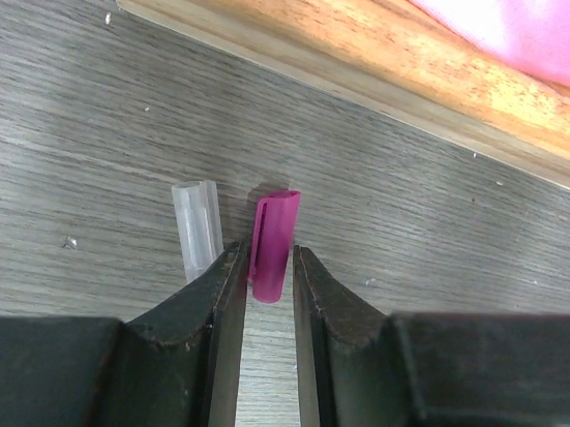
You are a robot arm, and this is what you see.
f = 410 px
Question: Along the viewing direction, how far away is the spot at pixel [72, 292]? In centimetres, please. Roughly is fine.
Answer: That's 13 centimetres.

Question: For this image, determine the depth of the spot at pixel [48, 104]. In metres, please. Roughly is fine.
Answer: I'd estimate 0.12 metres.

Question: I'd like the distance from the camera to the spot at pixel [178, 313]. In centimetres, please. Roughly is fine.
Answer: That's 8 centimetres.

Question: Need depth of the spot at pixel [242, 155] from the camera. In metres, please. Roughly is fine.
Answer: 0.14 metres, roughly.

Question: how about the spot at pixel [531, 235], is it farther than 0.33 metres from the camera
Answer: nope

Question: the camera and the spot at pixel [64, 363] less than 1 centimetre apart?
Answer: nope

